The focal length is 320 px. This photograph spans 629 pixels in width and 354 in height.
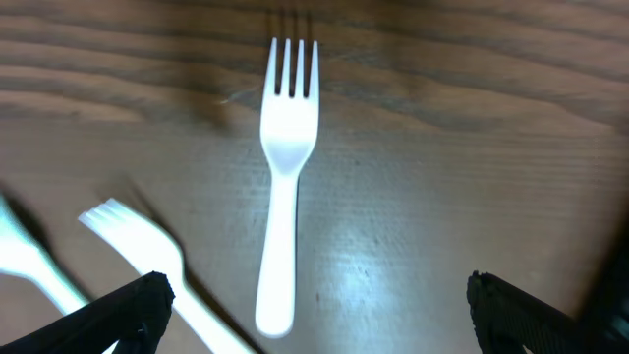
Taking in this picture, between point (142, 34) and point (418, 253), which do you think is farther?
point (418, 253)

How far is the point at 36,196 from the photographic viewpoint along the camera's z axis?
15.7cm

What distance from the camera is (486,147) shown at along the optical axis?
0.152 metres

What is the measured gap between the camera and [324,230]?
16.8 cm

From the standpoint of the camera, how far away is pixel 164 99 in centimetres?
14.1

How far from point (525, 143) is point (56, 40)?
21.3 cm

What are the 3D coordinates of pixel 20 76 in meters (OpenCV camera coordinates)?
(-0.128, -0.044, 0.136)

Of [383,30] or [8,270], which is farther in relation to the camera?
[8,270]

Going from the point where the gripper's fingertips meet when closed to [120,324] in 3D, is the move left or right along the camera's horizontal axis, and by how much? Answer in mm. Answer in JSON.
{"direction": "left", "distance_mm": 45}

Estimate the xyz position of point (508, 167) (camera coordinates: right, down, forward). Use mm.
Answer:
(94, -5, 156)

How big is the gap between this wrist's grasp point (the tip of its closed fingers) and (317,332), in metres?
0.118

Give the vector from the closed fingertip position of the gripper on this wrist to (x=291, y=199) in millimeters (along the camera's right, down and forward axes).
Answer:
(-12, -23, 62)

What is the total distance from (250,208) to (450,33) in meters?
0.121

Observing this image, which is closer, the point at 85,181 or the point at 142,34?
the point at 142,34

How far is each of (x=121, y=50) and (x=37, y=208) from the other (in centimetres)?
9.5

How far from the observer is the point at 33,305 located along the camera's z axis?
18.3 cm

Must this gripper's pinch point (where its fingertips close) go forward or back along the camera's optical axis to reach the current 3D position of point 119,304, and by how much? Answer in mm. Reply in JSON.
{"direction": "back", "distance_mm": 22}

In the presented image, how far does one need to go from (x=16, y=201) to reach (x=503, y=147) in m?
0.242

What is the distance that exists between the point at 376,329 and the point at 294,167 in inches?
4.67

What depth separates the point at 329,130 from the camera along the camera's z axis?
0.147 m

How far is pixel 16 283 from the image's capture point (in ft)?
0.580

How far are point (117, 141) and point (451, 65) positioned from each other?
0.155m

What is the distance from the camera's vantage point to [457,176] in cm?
15.8

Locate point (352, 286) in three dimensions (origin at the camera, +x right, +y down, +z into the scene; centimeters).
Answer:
(2.0, 6.2, 18.2)

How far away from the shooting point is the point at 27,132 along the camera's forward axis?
145 mm
